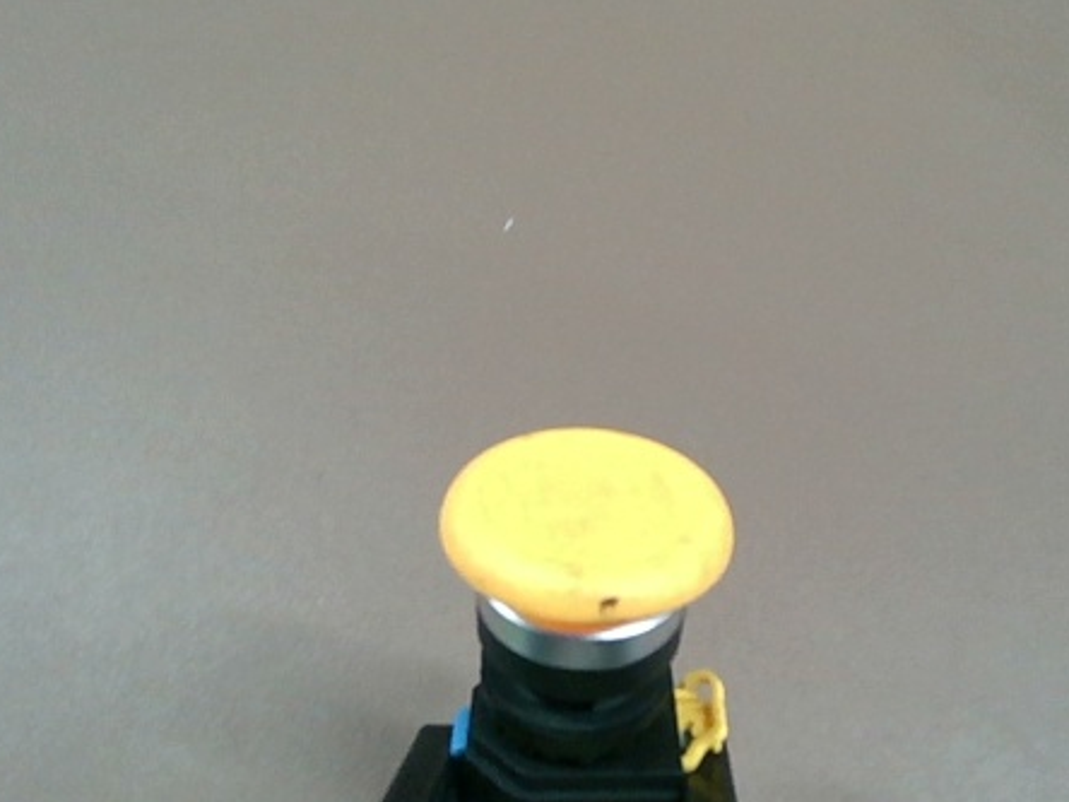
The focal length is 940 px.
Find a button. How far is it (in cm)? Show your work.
Location: (586, 528)
Opposite edges: (441, 531), (733, 531)
Apparent size = 733 - 441 = 292 px
Actual size ≈ 3.7 cm
Distance from the camera = focal length · actual size / apparent size = 940 · 3.7 / 292 = 11.9 cm
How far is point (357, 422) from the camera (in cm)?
27.7
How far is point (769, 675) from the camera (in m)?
0.248
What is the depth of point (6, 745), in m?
0.235
